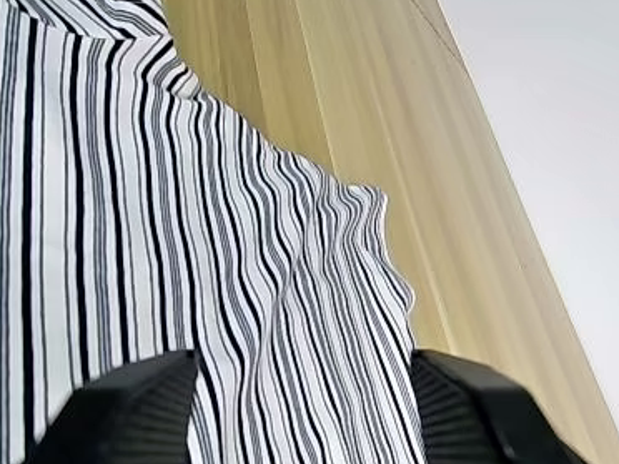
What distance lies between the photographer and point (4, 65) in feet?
0.698

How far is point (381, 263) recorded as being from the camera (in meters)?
0.408

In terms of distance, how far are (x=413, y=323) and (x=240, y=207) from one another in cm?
18.2

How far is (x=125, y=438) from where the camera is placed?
6.4cm

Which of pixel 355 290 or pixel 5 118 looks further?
pixel 355 290

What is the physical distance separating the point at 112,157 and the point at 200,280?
70 millimetres

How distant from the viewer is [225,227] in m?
0.281

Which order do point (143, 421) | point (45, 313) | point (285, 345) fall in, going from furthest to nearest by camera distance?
point (285, 345) > point (45, 313) > point (143, 421)

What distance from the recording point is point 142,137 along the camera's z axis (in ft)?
0.855

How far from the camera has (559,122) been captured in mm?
771

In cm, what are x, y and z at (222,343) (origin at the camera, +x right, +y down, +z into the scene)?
(-4.2, 5.4, 23.7)

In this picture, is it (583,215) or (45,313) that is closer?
(45,313)

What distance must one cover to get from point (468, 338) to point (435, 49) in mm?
485

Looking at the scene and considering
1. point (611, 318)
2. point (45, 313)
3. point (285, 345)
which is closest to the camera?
point (45, 313)

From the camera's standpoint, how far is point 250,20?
42.9 cm

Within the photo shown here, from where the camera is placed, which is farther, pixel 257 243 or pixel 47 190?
pixel 257 243

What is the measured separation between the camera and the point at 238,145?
32.8cm

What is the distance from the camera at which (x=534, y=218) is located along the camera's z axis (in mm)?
762

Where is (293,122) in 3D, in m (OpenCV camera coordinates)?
(-0.013, -0.082, 0.410)

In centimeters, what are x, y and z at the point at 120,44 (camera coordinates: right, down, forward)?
(-9.8, -9.5, 27.5)

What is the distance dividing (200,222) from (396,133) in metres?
0.336

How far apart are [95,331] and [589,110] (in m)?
0.751

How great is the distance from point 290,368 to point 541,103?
66.4 cm
